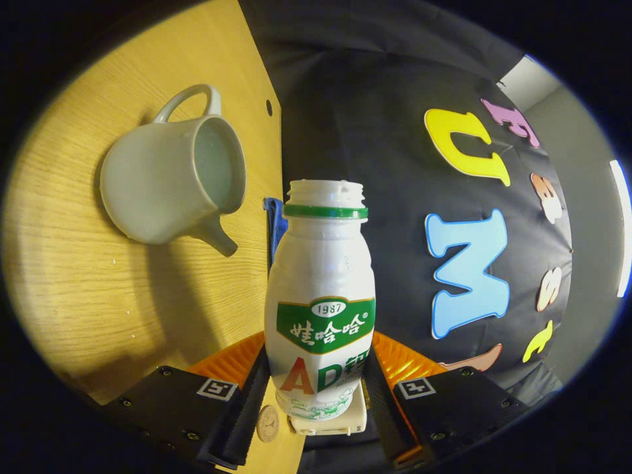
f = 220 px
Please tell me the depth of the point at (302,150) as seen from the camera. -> The scene depth at the point at (302,150) is 0.532 metres.
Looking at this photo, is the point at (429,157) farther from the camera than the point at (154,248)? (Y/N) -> Y.
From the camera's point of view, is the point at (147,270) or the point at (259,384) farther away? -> Between the point at (259,384) and the point at (147,270), the more distant from the lens is the point at (147,270).
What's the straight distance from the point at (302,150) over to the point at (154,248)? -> The distance from the point at (302,150) to the point at (154,248) is 0.496 metres.
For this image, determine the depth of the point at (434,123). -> Relative to the camera, the point at (434,123) sits at a depth of 0.471 metres.
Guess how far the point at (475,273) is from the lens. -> The z-distance from the camera to the point at (475,273) is 0.418 metres.
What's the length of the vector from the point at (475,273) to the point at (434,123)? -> The distance of the point at (475,273) from the point at (434,123) is about 0.500 metres.
